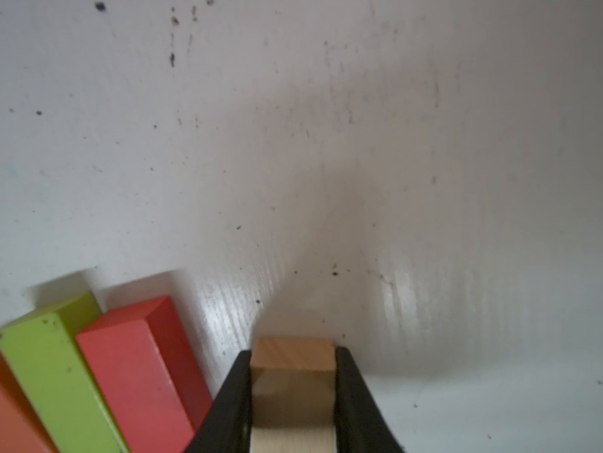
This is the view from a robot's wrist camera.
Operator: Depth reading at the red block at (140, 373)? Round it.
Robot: 9 cm
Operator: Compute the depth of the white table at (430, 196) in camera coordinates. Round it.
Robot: 9 cm
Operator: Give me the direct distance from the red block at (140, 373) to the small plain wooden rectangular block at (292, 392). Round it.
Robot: 5 cm
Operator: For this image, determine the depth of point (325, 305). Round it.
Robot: 10 cm
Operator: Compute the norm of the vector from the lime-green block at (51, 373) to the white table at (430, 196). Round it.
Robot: 15 cm
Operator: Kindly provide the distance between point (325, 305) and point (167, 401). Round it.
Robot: 7 cm
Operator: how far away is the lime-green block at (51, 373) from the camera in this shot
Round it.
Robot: 9 cm
